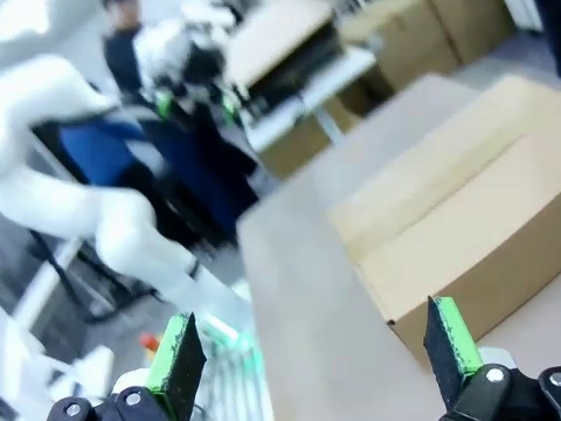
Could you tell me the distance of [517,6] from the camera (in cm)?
231.4

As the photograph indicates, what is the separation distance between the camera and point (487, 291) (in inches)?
15.30

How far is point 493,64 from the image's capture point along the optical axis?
250.2 centimetres

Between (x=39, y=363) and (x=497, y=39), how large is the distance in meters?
3.233

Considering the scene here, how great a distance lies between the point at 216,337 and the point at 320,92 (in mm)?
1047

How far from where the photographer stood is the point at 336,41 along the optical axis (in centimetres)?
164.0

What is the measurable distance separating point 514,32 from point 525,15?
32.3cm

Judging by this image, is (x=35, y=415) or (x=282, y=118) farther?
(x=282, y=118)

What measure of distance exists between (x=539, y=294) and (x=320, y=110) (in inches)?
55.62

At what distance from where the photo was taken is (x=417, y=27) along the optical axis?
2.524m

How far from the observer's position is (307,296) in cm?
67.2

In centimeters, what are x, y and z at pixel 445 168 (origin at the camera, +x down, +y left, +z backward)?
(-5.2, -20.6, -50.3)

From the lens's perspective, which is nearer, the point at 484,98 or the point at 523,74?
the point at 484,98

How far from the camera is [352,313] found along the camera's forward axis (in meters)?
0.582

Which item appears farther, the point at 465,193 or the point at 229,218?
the point at 229,218

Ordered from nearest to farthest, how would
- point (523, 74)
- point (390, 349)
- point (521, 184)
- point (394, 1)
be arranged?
point (521, 184) < point (390, 349) < point (523, 74) < point (394, 1)

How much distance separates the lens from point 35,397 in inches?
34.47

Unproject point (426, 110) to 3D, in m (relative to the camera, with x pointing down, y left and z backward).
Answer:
(-0.215, -0.310, -0.860)

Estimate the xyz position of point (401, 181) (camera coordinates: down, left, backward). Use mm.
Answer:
(-38, -159, -545)

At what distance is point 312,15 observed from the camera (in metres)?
1.646

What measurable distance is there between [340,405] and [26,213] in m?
0.655

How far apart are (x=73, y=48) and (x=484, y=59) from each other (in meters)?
4.563

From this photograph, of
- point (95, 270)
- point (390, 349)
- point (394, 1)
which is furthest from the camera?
point (95, 270)
